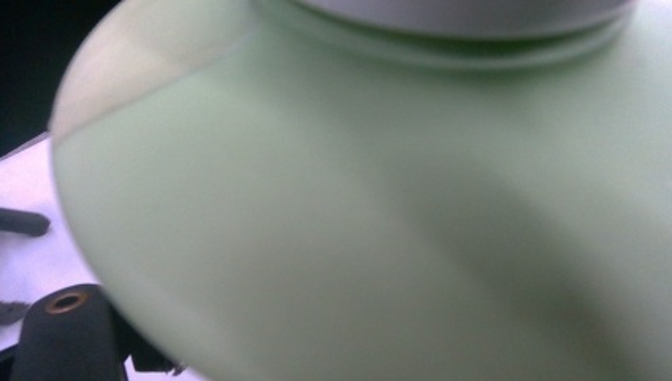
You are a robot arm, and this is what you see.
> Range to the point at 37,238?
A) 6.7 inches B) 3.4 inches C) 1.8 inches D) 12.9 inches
D) 12.9 inches
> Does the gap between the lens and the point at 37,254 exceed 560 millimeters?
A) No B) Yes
A) No
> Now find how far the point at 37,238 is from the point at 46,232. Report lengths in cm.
0.9 centimeters.
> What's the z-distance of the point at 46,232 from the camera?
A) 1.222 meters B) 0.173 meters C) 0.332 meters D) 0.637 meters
C) 0.332 meters
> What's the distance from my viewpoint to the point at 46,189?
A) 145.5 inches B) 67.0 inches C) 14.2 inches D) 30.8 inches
C) 14.2 inches
